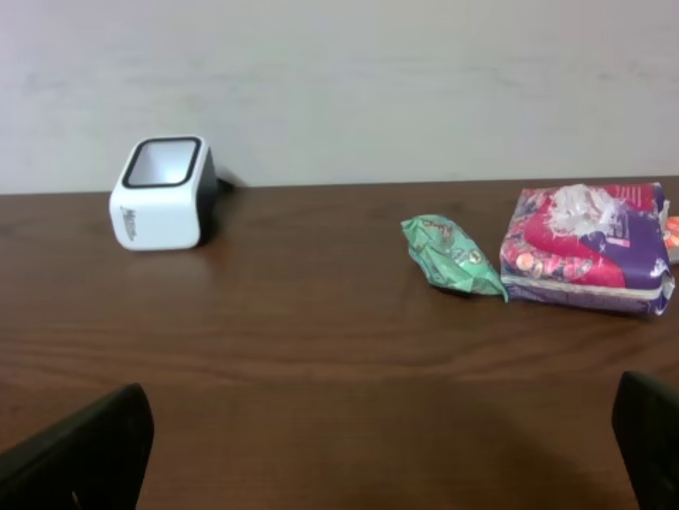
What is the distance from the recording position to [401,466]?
10.26 inches

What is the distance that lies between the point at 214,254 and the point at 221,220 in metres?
0.08

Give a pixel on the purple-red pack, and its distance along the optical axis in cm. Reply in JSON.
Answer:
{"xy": [586, 247], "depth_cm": 34.6}

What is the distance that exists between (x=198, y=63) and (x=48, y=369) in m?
0.37

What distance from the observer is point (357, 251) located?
18.30 inches

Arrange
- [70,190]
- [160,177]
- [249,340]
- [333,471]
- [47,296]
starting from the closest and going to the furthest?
[333,471] < [249,340] < [47,296] < [160,177] < [70,190]

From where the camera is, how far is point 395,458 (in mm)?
265

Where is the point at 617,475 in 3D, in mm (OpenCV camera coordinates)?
(154, 122, 242)

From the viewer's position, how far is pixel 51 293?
1.449 ft

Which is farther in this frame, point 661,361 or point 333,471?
point 661,361

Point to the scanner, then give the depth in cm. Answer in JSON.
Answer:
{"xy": [161, 194], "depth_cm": 46.4}

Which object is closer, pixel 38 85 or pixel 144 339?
pixel 144 339

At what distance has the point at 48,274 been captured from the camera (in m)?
0.47

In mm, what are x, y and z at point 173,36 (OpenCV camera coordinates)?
(-188, -250, 535)

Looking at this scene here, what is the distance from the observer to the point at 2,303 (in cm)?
43.4

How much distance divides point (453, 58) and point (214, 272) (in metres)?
0.36

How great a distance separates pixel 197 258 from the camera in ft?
1.56

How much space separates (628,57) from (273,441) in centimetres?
55.9

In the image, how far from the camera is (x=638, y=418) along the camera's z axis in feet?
0.28

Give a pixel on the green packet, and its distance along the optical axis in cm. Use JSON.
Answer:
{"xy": [451, 255], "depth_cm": 38.7}
